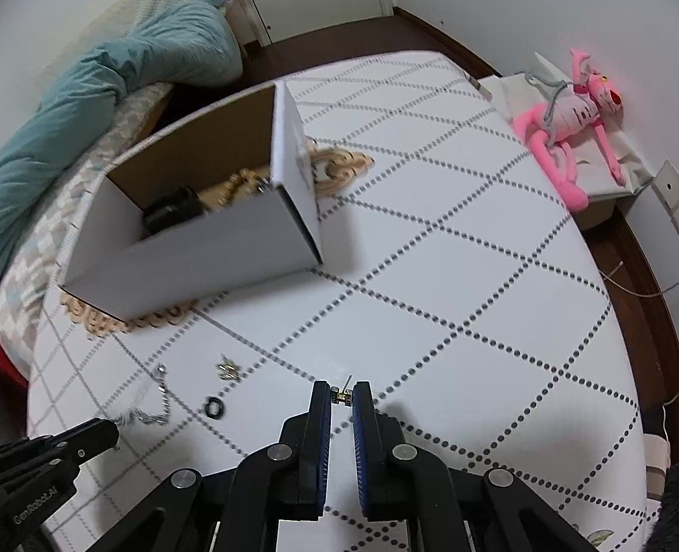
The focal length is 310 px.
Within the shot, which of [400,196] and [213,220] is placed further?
[400,196]

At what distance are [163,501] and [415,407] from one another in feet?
0.40

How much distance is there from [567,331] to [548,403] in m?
0.04

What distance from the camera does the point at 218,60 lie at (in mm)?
876

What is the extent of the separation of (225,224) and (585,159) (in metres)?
0.71

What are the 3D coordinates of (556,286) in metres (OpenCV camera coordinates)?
(0.125, 0.002, 0.149)

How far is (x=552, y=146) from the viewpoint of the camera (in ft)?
1.66

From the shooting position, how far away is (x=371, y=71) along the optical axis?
0.997 feet

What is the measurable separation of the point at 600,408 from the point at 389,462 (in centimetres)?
13.5

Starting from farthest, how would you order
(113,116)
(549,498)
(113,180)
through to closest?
(113,116), (113,180), (549,498)

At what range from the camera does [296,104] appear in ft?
0.97

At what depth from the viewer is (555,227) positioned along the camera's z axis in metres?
0.17

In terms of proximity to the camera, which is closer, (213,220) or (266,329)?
(213,220)

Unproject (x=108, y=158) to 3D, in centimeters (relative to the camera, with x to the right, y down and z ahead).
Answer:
(-45.0, -24.6, 45.9)

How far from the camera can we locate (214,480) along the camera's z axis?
0.210 feet

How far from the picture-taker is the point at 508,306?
152mm

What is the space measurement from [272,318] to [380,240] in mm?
80

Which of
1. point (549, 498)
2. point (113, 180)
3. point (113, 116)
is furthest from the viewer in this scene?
point (113, 116)

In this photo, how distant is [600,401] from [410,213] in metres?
0.16

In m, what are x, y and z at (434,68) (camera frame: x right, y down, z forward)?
(0.105, -0.239, 0.286)

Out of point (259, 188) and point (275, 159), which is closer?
point (275, 159)

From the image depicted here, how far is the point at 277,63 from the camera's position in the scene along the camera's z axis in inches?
56.06

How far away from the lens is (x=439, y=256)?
0.18 m
